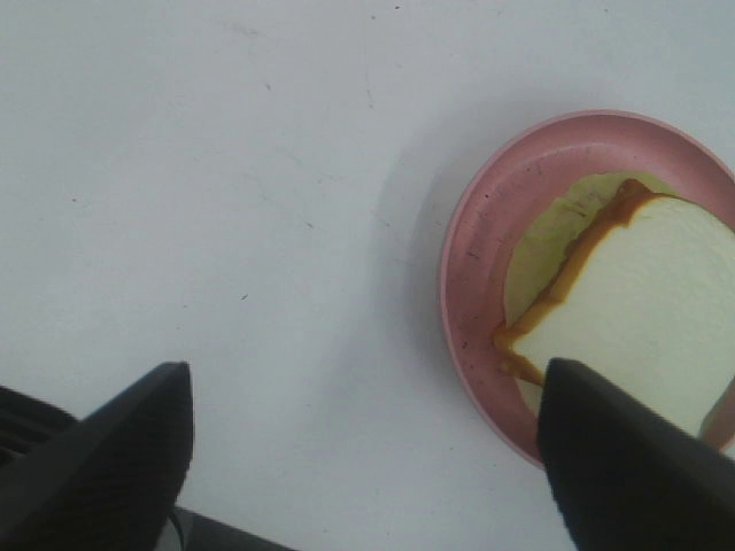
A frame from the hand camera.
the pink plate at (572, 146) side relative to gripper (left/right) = right
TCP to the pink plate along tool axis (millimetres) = 244
